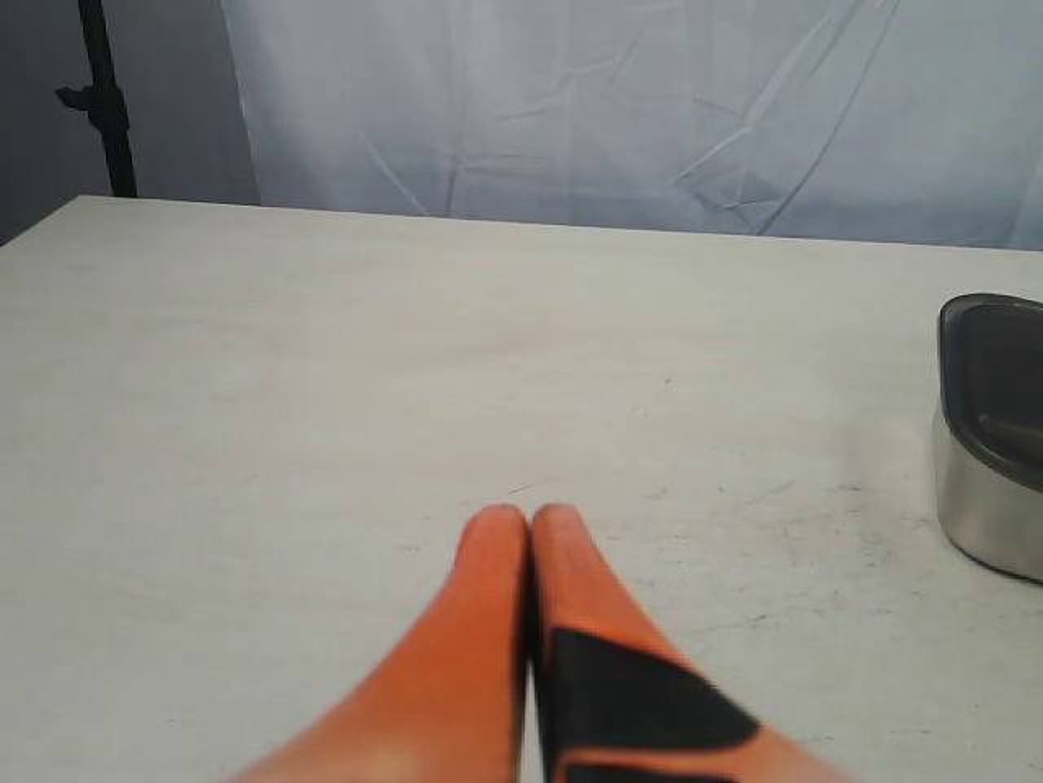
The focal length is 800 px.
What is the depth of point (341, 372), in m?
0.49
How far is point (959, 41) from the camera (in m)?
0.67
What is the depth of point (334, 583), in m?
0.35
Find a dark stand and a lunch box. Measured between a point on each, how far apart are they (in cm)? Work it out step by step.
Dark stand: pixel (105, 98), depth ≈ 72.1 cm
Lunch box: pixel (986, 513), depth ≈ 35.3 cm
Difference across the image ≈ 64.4 cm
Depth difference = 72.1 - 35.3 = 36.8 cm
Total distance = sqrt(difference across the image^2 + depth difference^2) = sqrt(64.4^2 + 36.8^2) = 74.2 cm
